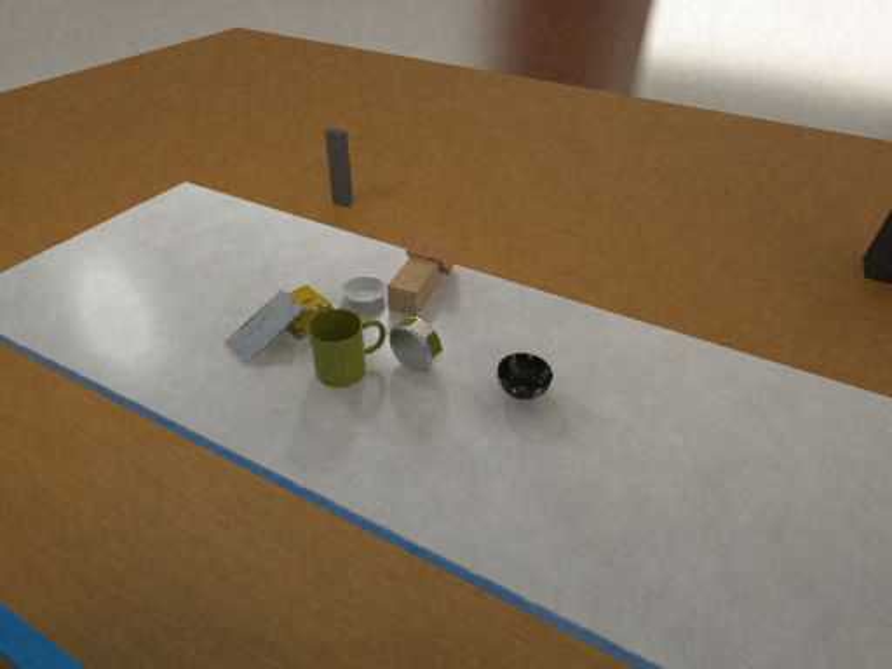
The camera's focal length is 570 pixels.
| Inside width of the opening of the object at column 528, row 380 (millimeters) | 81 |
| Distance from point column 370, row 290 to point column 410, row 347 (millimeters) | 233 |
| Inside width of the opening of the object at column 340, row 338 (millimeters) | 77 |
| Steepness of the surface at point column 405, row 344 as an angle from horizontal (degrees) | 90 |
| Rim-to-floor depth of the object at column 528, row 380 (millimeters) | 35 |
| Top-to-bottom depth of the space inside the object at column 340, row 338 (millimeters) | 87 |
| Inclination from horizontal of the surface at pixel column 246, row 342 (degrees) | 23 |
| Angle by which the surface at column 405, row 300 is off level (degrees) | 89 |
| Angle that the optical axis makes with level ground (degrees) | 40 |
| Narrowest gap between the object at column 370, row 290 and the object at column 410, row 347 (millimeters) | 119 |
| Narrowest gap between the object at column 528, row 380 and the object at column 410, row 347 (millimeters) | 88 |
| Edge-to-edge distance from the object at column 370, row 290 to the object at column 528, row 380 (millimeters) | 270 |
